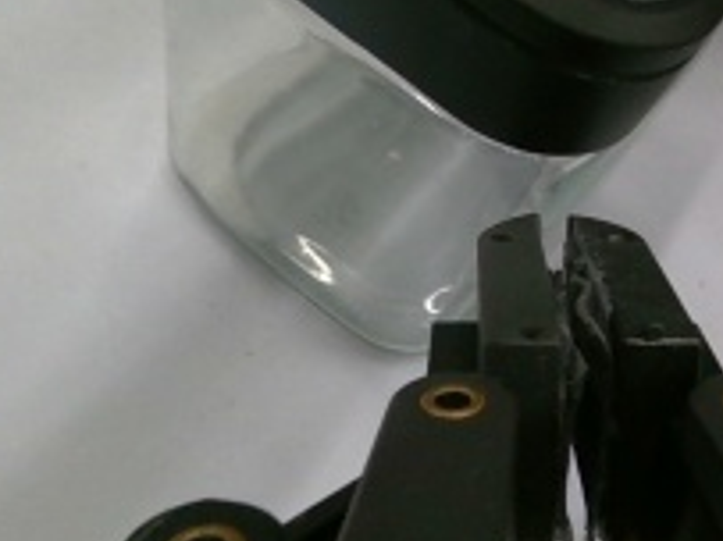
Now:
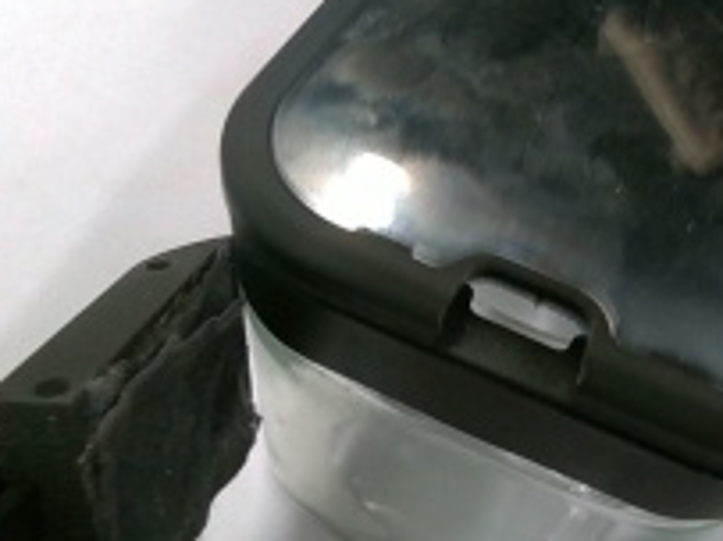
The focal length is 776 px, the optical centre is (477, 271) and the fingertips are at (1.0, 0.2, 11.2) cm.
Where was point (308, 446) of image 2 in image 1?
[197, 94]
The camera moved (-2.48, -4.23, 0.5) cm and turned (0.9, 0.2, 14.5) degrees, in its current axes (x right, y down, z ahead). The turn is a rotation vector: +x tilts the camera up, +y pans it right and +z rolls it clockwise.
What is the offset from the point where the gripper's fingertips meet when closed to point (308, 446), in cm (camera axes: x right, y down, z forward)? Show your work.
In image 1: (197, 94)
Lens distortion: small
With the camera's turn undone = (197, 94) rotated by (-0.9, -0.2, -14.5) degrees = (161, 182)
Parallax in y = 182 - 446 = -264 px
Pixels from centre = 182 - 271 = -89 px
Depth = (focal length * move down - pixels from centre * move ahead) / parallax = (776 * (-4.23) - (-89) * 0.5) / (-264) = (-3282.48 - (-44.5)) / (-264) = -3237.98 / (-264) = 12.3 cm
Right of the camera = (x - centre x) * depth / focal length = (308 - 477) * 12.3 / 776 = -2.7 cm
Down from the camera = (y - centre y) * depth / focal length = (446 - 271) * 12.3 / 776 = 2.8 cm
Offset = (right, down, depth) - fingertips = (-2.7, 2.8, 12.3) - (1.0, 0.2, 11.2) = (-3.7, 2.6, 1.1) cm
Between the fingers? no
